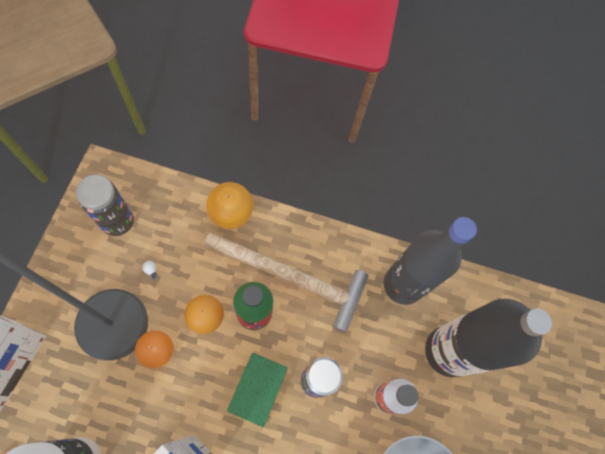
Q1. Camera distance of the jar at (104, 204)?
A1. 0.80 metres

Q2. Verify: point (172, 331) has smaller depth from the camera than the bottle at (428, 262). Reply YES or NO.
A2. NO

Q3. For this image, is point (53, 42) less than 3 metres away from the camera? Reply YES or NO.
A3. YES

